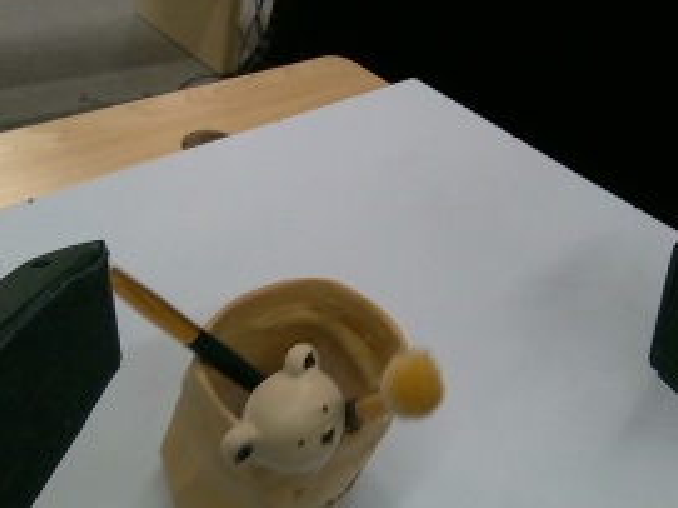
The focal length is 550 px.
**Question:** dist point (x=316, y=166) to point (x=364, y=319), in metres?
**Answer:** 0.219

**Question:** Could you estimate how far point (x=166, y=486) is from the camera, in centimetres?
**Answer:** 21.4

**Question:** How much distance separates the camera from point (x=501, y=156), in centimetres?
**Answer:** 48.2

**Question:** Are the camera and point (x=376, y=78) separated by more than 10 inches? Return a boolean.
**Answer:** true

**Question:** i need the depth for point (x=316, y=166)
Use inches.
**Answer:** 16.0

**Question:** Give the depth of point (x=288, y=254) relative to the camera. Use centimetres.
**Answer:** 33.0

